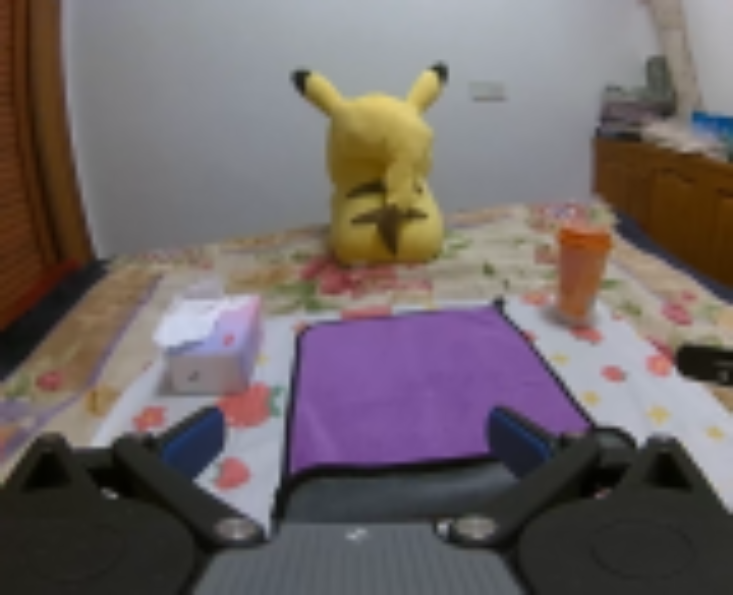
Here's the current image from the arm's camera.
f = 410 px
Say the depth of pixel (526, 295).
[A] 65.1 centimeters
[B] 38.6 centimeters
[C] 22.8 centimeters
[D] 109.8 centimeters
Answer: [A]
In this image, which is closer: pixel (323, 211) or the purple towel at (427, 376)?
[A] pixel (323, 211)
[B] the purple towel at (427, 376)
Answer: [B]
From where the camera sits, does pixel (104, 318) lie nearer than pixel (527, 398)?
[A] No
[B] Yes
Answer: [A]
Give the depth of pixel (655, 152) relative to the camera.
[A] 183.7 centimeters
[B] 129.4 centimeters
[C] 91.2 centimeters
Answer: [B]
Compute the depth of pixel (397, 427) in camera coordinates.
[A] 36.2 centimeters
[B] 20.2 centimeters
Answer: [A]
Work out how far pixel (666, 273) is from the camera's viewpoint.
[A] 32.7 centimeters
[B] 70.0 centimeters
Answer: [B]
